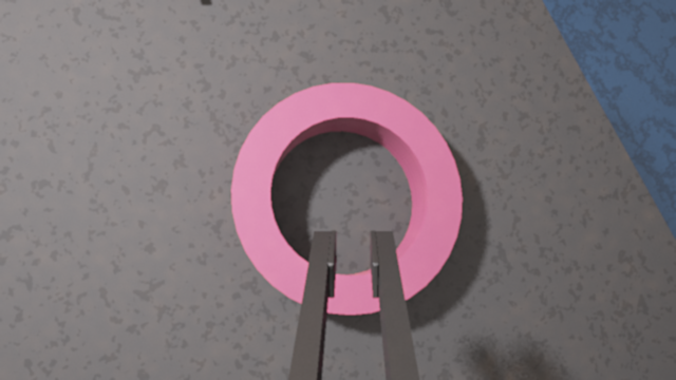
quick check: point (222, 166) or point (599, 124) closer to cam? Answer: point (222, 166)
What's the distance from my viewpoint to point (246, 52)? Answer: 25.3 cm
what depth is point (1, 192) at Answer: 22.2 cm
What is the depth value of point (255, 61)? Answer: 25.3 cm
